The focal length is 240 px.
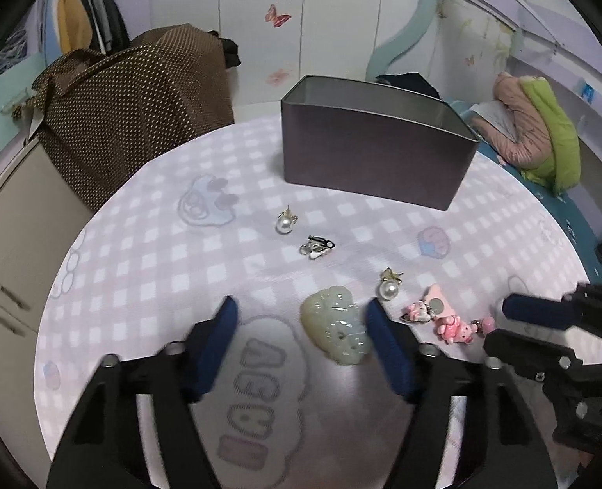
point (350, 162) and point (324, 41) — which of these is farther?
point (324, 41)

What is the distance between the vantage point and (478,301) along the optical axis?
0.408 feet

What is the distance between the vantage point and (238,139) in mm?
235

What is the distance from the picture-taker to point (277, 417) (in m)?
0.091

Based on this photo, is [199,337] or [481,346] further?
[481,346]

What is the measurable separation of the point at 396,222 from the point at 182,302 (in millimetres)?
153

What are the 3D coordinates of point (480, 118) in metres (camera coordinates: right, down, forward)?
(0.983, -0.689, 0.899)

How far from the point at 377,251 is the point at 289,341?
0.079 meters

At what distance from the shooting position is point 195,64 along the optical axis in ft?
1.521

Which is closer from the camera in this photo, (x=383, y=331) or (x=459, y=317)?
(x=383, y=331)

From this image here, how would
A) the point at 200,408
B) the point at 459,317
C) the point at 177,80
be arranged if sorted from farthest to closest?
the point at 177,80
the point at 459,317
the point at 200,408

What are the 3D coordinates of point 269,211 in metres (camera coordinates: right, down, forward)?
(-0.022, -0.024, 0.170)

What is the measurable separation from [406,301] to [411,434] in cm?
9.3

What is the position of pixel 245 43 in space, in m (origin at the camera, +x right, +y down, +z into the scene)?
(-0.274, -0.983, 0.839)

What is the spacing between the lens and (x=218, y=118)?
2.276 feet

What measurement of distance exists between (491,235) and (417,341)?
0.499 feet

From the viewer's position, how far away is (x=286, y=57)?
0.945 metres

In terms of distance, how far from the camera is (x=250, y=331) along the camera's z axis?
4.63 inches

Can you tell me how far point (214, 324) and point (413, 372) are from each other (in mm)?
77

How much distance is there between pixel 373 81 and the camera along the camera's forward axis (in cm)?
105.9

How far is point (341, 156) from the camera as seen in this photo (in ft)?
0.528

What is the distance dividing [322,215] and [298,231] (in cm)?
2.2

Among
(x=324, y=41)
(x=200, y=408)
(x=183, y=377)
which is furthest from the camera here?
(x=324, y=41)
